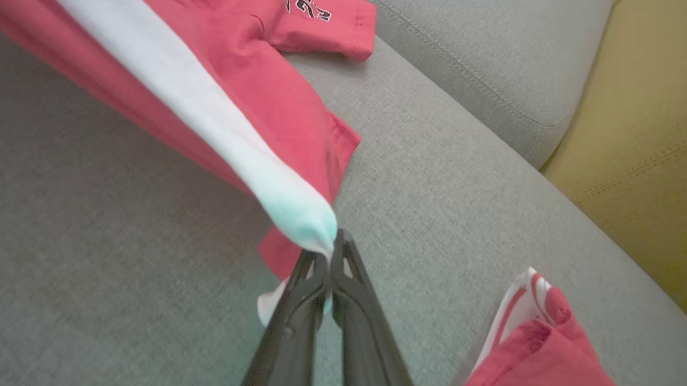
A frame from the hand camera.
Is pixel x=462, y=34 less than 1000 millimetres away from where the picture was taken? Return a boolean.
Answer: True
Is the camera closer to pixel x=597, y=231 than to pixel x=92, y=242? Return a boolean.
Answer: False
Check which of pixel x=26, y=108 and pixel x=646, y=248 is farther from the camera.
Answer: Pixel x=646, y=248.
Check which of pixel x=458, y=370 and pixel x=505, y=124 is farther from the camera.
Answer: Pixel x=505, y=124.
How far does pixel x=462, y=34 sit from pixel x=92, y=242 in millimeters? Roughly is fine.
Answer: 474 millimetres.
Measure how far pixel x=597, y=231 and pixel x=26, y=108 are from each other. In millimeters, please. Roughly is fine.
Answer: 434 millimetres.
Any idea how far pixel x=505, y=124 is from pixel x=646, y=248 in millimeters? Roughly is fine.
Answer: 222 millimetres.
